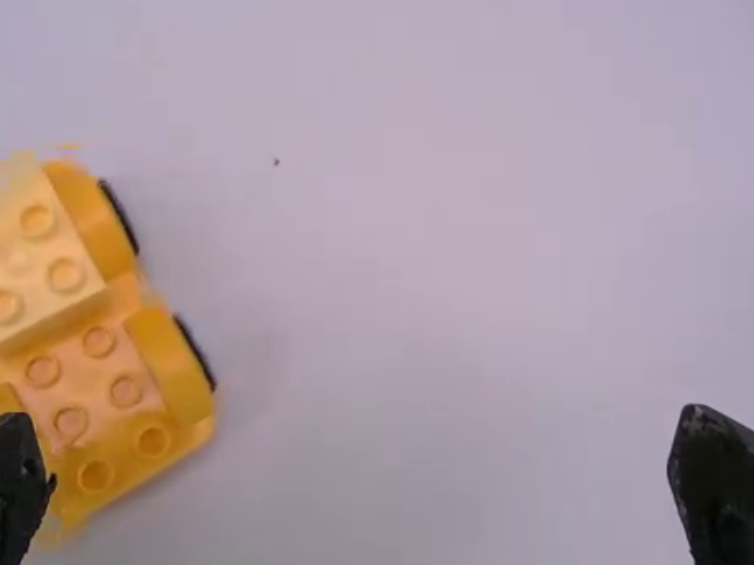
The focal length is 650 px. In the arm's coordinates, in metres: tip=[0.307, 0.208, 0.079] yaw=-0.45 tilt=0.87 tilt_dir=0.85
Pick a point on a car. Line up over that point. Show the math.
Car: at (17, 280)
Spot straight below the gripper: (248, 454)
Gap right in the image ≈ -0.065 m
Gap up in the image ≈ 0.041 m
Image right, in the arm's axes = (cos(yaw), sin(yaw)) = (cos(-0.45), sin(-0.45)) = (0.900, -0.435)
Image up, in the arm's axes = (-sin(yaw), cos(yaw)) = (0.435, 0.900)
Move = gap right × image right + gap up × image up = -0.065 × (0.900, -0.435) + 0.041 × (0.435, 0.900) = (-0.041, 0.065) m
New position = tip + move = (0.307, 0.208) + (-0.041, 0.065) = (0.266, 0.273) m
Distance to move = √((-0.041)² + 0.065²) = 0.077 m
Lined up before moving (within 0.02 m)? 0.077 ≥ 0.02, so no
